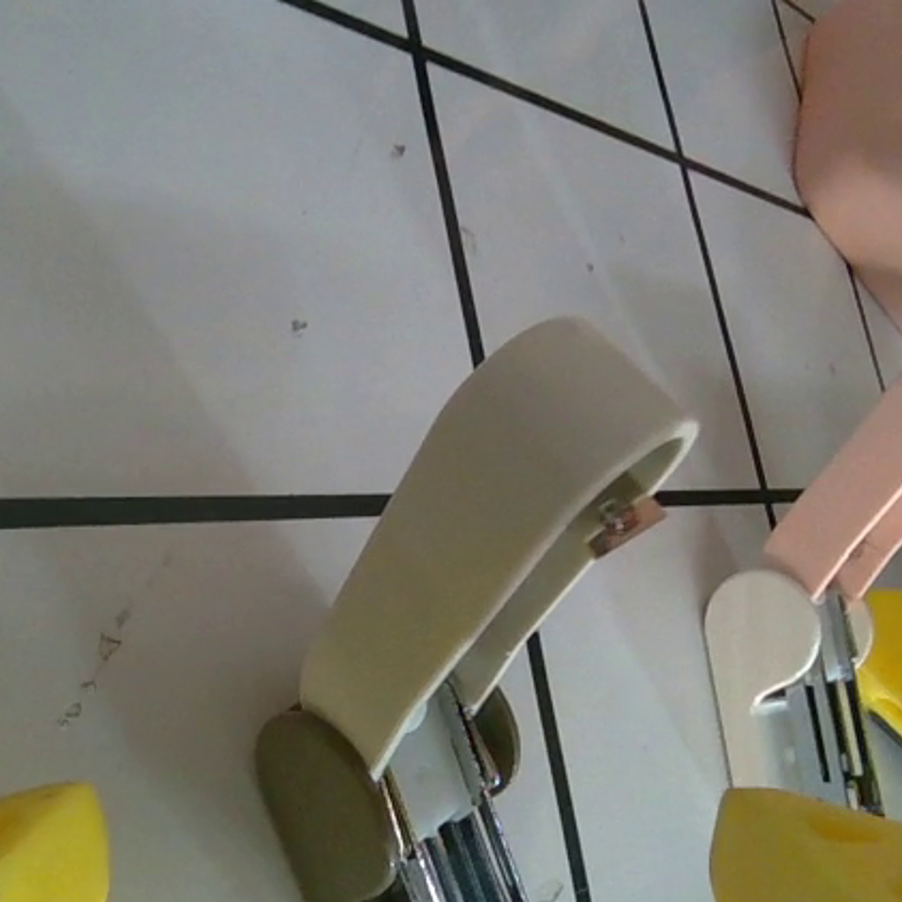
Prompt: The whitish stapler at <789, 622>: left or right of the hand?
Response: right

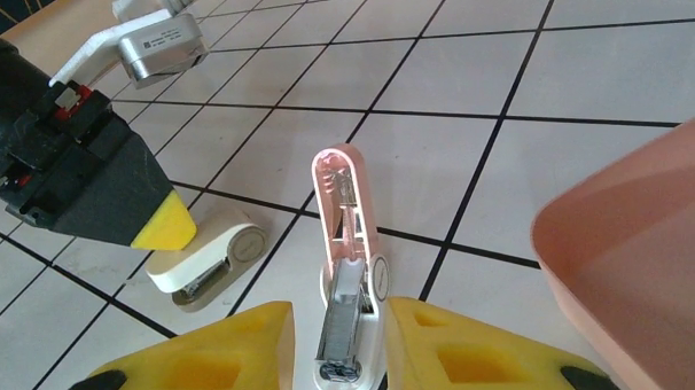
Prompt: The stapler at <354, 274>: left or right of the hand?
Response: right

